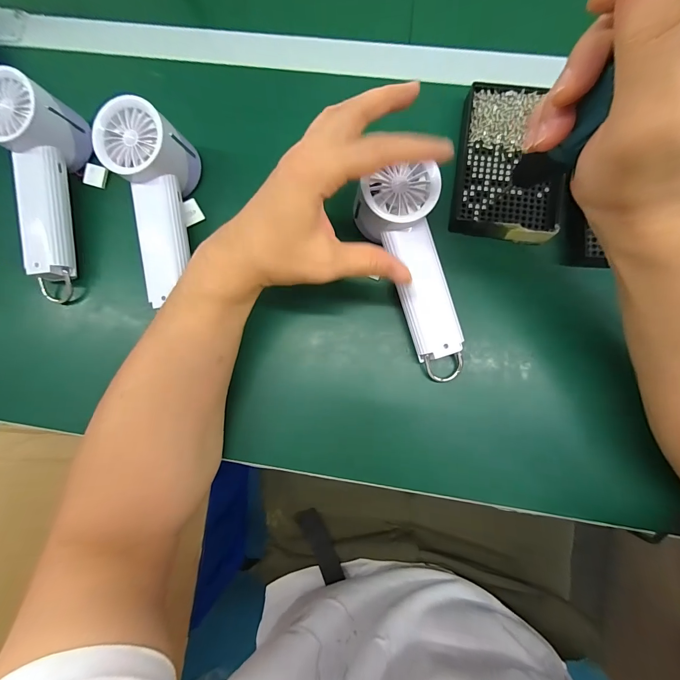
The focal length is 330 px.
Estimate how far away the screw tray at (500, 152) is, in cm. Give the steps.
Endpoints: (508, 86), (509, 241)
Actual size ≈ 14.3 cm
Size in pixels = √((509 − 508)² + (241 − 86)²) = 155 px
Depth = focal length × actual size / size in pixels = 330 × 14.3 / 155 = 30.4 cm
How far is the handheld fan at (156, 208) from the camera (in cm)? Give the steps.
Endpoints: (111, 99), (177, 282)
Actual size ≈ 17.9 cm
Size in pixels = √((177 − 111)² + (282 − 99)²) = 195 px
Depth = focal length × actual size / size in pixels = 330 × 17.9 / 195 = 30.3 cm
